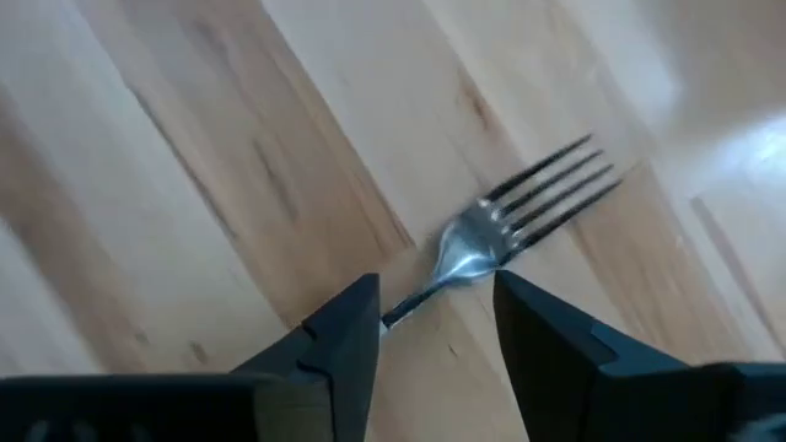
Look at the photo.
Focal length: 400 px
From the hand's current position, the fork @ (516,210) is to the right.
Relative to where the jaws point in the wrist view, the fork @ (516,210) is 1.5 cm up.
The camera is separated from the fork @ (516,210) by 12.4 cm.
